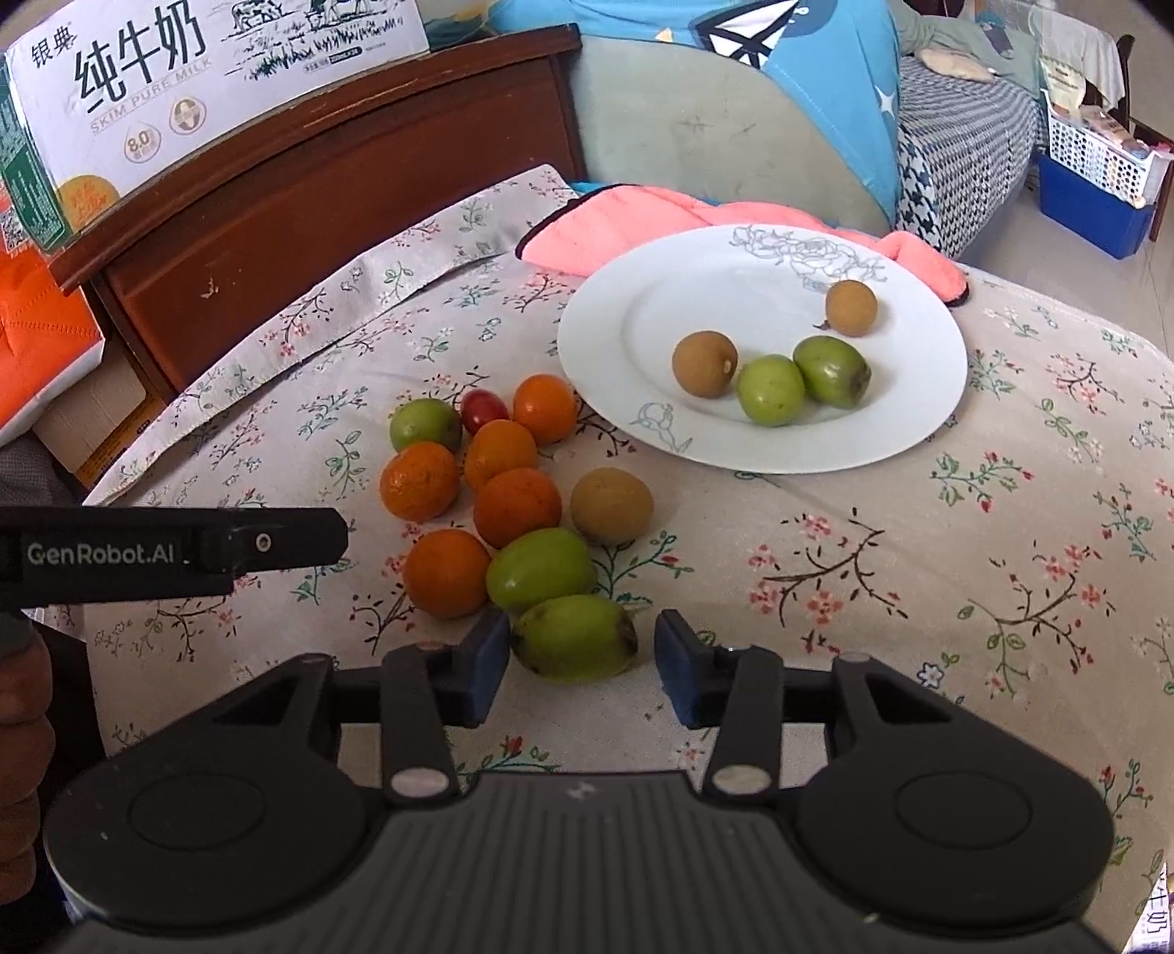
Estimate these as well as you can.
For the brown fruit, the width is 3.0 centimeters.
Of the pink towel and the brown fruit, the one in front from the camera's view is the brown fruit.
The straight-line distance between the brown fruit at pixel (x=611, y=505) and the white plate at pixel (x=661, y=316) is 13.8 centimeters.
